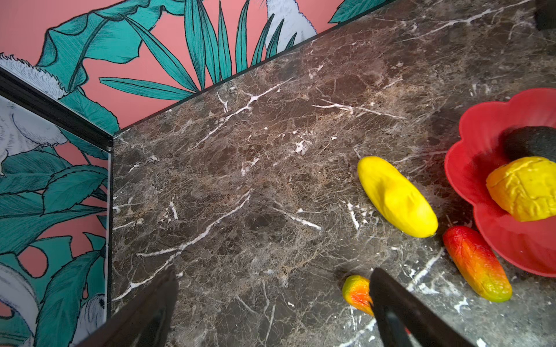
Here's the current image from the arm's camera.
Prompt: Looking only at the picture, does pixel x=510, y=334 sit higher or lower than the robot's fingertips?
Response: lower

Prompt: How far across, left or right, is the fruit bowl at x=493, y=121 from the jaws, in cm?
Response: 30.9 centimeters to the right

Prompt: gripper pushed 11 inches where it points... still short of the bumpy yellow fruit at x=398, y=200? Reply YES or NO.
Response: NO

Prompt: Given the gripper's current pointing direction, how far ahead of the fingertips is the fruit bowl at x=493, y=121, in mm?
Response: approx. 211 millimeters

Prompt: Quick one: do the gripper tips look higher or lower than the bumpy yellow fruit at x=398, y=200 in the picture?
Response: lower

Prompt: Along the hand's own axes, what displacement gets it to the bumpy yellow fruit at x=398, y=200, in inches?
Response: 6.3 inches to the right, 2.3 inches down and 5.7 inches forward

